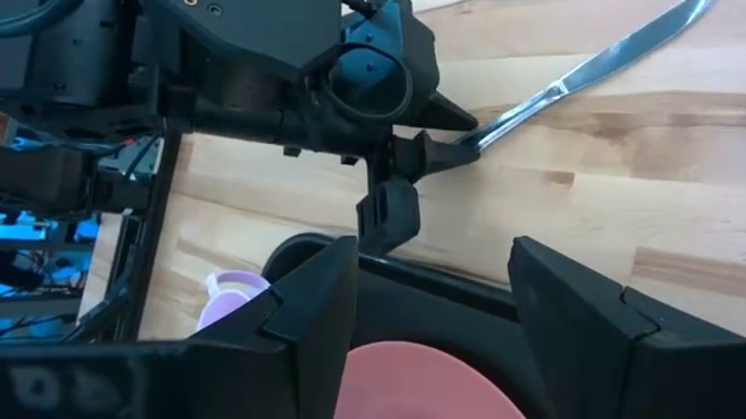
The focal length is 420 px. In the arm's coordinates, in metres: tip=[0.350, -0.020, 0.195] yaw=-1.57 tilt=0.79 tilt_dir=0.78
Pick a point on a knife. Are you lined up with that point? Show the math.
Knife: at (658, 31)
Going straight down, the gripper lands at: (600, 260)
Offset right in the picture ≈ 0.046 m
Offset up in the picture ≈ 0.152 m
Picture right, in the arm's axes = (cos(yaw), sin(yaw)) = (cos(-1.57), sin(-1.57)) = (0.001, -1.000)
Picture up, in the arm's axes = (-sin(yaw), cos(yaw)) = (1.000, 0.001)
Move = offset right · picture right + offset up · picture up = 0.046 · (0.001, -1.000) + 0.152 · (1.000, 0.001) = (0.152, -0.046) m
Goal = tip + move = (0.350, -0.020) + (0.152, -0.046) = (0.502, -0.066) m
Distance to move = √(0.152² + (-0.046)²) = 0.159 m
Lined up (within 0.02 m)? 0.159 ≥ 0.02, so no
